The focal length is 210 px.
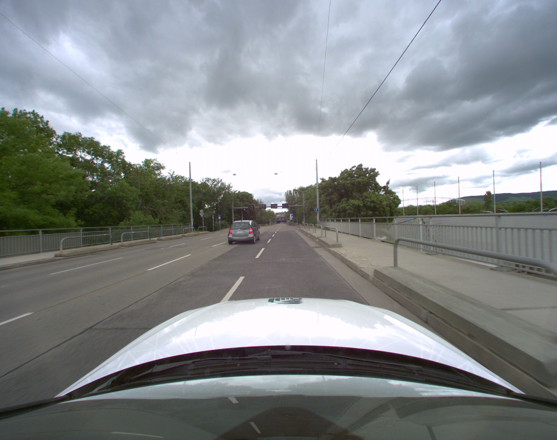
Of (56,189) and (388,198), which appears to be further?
(388,198)

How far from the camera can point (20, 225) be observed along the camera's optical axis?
1192cm

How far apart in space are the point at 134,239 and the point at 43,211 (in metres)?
7.07

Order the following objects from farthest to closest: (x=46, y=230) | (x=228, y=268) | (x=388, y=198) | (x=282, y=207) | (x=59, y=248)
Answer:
(x=282, y=207), (x=388, y=198), (x=46, y=230), (x=59, y=248), (x=228, y=268)

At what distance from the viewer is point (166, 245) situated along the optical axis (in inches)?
579

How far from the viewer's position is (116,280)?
18.0 ft

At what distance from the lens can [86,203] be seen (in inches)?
981

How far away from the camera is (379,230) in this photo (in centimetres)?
1109

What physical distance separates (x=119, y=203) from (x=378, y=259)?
27.9 meters

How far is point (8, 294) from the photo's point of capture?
478 cm

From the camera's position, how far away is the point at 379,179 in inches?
976

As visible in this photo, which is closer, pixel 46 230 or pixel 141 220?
pixel 46 230

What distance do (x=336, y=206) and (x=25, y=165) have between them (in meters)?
26.6

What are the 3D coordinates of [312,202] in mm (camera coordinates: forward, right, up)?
(48150, 6872, 3700)

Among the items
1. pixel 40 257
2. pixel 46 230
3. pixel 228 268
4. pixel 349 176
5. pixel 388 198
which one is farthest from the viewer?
pixel 349 176

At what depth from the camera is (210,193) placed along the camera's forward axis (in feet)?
175

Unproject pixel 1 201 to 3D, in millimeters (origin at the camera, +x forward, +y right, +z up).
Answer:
(11045, -14909, 882)

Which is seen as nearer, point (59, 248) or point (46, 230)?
point (59, 248)

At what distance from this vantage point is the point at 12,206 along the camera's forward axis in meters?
11.4

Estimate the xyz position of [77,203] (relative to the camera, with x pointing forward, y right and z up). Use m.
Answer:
(20.44, -20.07, 1.47)

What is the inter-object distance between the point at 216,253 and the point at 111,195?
64.5ft

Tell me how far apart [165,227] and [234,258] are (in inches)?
860

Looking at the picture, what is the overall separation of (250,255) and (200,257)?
205cm
